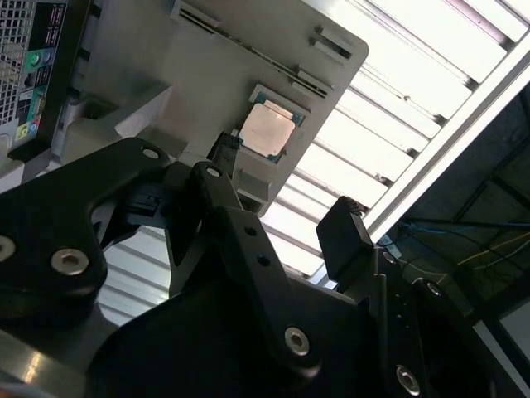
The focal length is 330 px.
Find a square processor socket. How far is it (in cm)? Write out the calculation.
Position in the image: (269, 126)
Opposite edges: (255, 151), (279, 107)
Apparent size = √((279 - 255)² + (151 - 107)²) = 50 px
Real size ≈ 4.8 cm
Distance = focal length × real size / apparent size = 330 × 4.8 / 50 = 31.7 cm
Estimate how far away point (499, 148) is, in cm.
116.1
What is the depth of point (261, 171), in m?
0.342
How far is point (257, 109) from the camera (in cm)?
29.6
